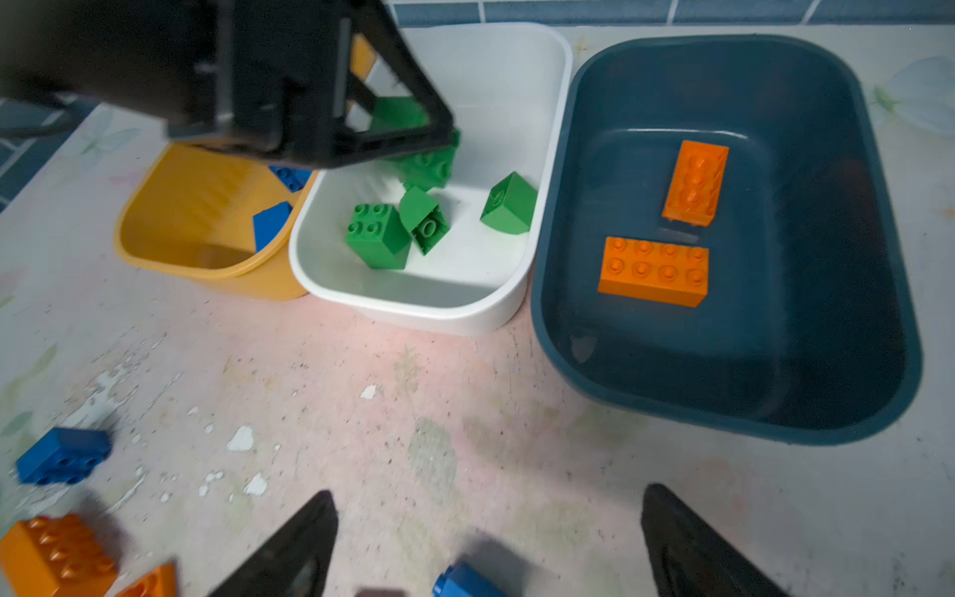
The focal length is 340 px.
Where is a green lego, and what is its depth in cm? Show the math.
Pixel: (379, 241)
Edges: (346, 235), (410, 237)
Apparent size = √((410 - 346)² + (237 - 235)²) = 64 px
True size ≈ 4.8 cm
Depth = focal length × true size / apparent size = 340 × 4.8 / 64 = 25.5 cm
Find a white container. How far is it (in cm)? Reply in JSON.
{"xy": [499, 69], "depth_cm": 30.1}
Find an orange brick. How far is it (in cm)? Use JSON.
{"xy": [648, 270], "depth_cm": 21.7}
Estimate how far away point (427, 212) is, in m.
0.253
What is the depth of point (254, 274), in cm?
23.2
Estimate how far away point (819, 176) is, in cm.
20.8
